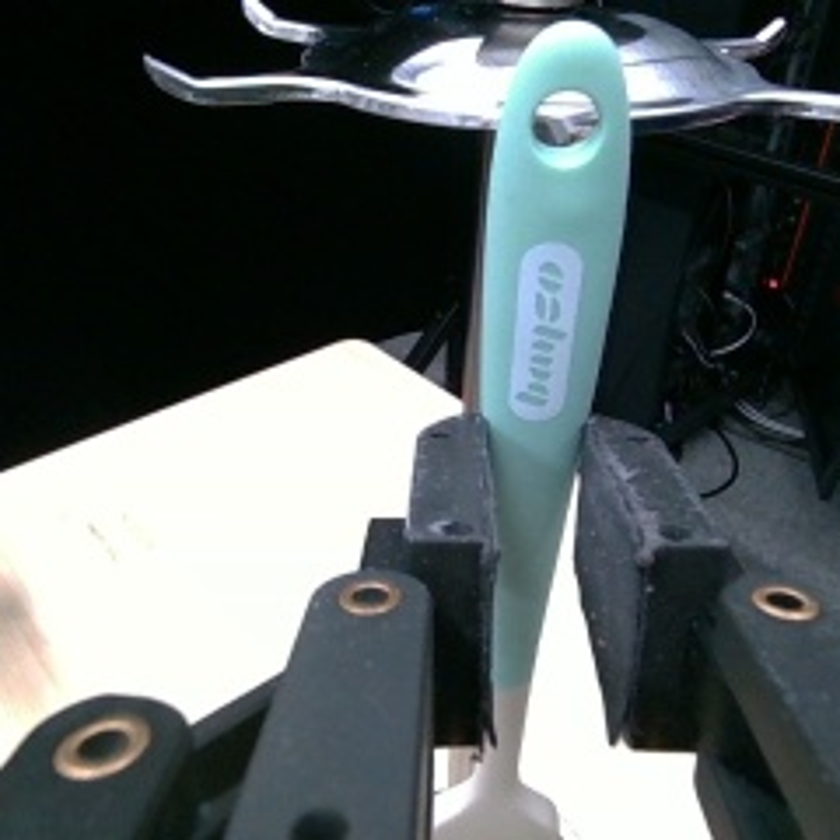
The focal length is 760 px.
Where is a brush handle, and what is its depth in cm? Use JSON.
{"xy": [558, 183], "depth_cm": 8.3}
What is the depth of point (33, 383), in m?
1.23
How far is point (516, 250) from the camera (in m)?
0.09
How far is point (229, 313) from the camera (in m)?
1.42
